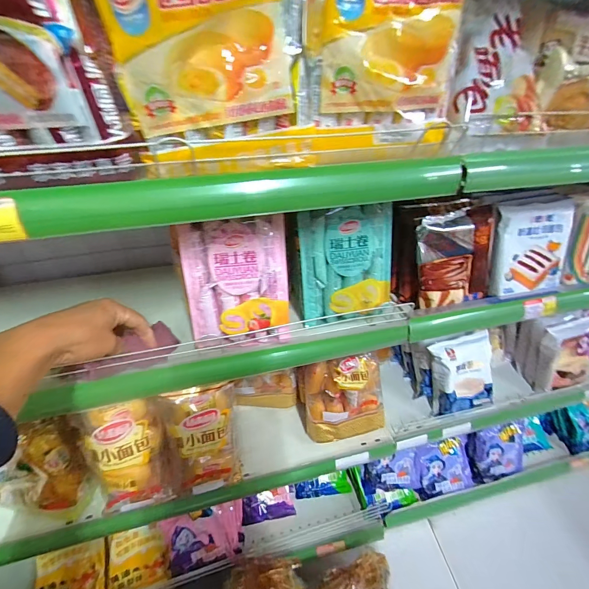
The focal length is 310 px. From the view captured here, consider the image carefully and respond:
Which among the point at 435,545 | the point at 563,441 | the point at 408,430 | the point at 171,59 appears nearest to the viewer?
the point at 171,59

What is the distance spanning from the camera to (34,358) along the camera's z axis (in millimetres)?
275

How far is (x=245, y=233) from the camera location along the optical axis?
1.332ft

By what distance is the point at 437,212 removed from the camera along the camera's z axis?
487mm

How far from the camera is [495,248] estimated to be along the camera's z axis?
1.669 feet

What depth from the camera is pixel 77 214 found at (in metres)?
0.300

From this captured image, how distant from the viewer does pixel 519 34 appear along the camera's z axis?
354mm

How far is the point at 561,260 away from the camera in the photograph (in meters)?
0.536

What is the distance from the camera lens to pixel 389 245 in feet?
1.482

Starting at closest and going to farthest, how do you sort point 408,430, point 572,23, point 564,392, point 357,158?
point 357,158
point 572,23
point 408,430
point 564,392

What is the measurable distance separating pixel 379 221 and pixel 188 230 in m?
0.256

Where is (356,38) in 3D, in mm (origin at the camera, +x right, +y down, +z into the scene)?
(54, -224, 273)

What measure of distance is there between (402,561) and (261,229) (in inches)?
40.85

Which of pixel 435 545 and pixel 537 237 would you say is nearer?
pixel 537 237

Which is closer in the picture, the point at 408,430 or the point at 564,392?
the point at 408,430

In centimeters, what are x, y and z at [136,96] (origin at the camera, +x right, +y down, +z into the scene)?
(-13.1, -16.5, 26.0)

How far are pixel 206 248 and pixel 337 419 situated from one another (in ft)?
1.310

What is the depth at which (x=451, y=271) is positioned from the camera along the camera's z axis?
1.646 ft

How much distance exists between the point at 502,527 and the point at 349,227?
4.248ft

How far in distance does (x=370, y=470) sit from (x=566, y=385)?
0.503m

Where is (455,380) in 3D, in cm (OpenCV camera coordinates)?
(33.5, 17.8, 64.8)

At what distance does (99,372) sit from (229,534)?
0.533 m

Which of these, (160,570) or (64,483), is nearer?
(64,483)
